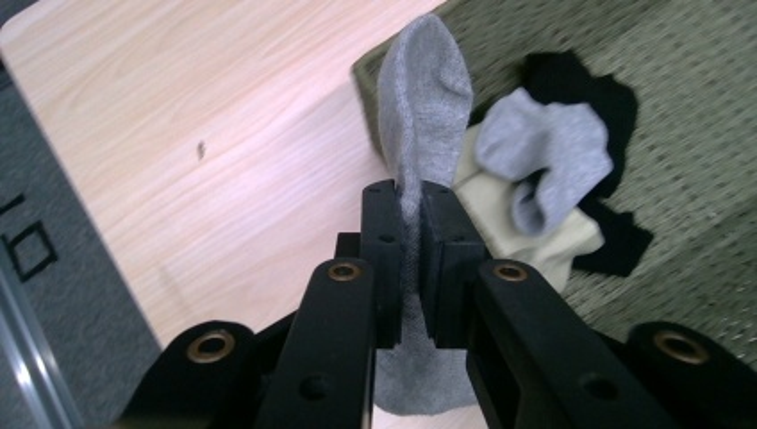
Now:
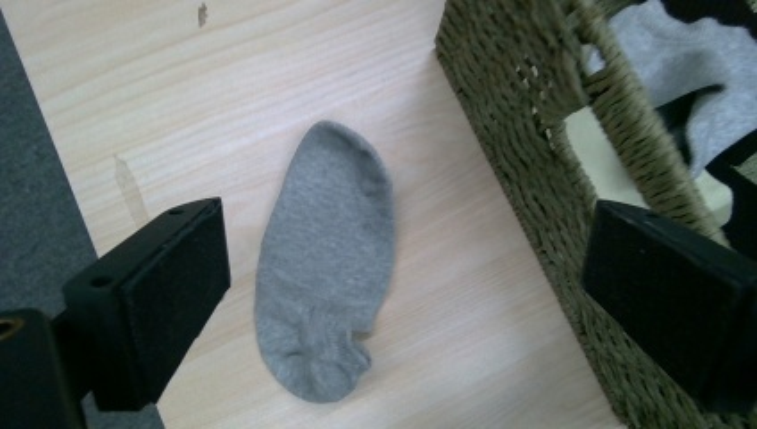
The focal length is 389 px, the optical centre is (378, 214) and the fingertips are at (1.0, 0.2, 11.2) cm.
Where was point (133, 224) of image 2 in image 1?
[177, 311]
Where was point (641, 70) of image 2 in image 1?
[512, 149]
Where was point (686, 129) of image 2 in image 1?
[535, 198]
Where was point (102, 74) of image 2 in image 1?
[140, 206]
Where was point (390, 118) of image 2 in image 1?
[347, 202]
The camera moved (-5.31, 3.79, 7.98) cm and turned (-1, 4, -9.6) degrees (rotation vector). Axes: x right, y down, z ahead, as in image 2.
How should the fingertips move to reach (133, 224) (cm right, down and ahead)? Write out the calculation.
Match in image 1: (177, 311)
Lens distortion: small
Without the rotation = (177, 311) rotated by (1, -4, 9.6) degrees = (129, 269)
Disparity in y = 269 - 224 = 45 px
Pixels from centre = 269 - 214 = 55 px
Depth = (focal length × move down - pixels from centre × move ahead) / disparity = (389 × 3.79 - 55 × 7.98) / 45 = (1474.31 - 438.9) / 45 = 1035.41 / 45 = 23.0 cm
Right of the camera ≈ -14.7 cm
Down from the camera ≈ 0.6 cm
Offset = (right, down, depth) - fingertips = (-14.7, 0.6, 23.0) - (1.0, 0.2, 11.2) = (-15.7, 0.4, 11.8) cm
If I closed now, would that point be between the fingertips? no
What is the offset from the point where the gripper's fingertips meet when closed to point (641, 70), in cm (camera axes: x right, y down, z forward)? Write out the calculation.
Match in image 1: (512, 149)
Lens distortion: small
Without the rotation = (512, 149) rotated by (1, -4, 9.6) degrees = (492, 164)
Disparity in x = 492 - 641 = -149 px
Pixels from centre = 492 - 378 = 114 px
Depth = (focal length × move right - pixels from centre × move ahead) / disparity = (389 × (-5.31) - 114 × 7.98) / (-149) = (-2065.59 - 909.72) / (-149) = -2975.31 / (-149) = 20.0 cm
Right of the camera ≈ 13.7 cm
Down from the camera ≈ -7.5 cm
Offset = (right, down, depth) - fingertips = (13.7, -7.5, 20.0) - (1.0, 0.2, 11.2) = (12.7, -7.7, 8.8) cm
If I closed now, would that point be between the fingertips? no
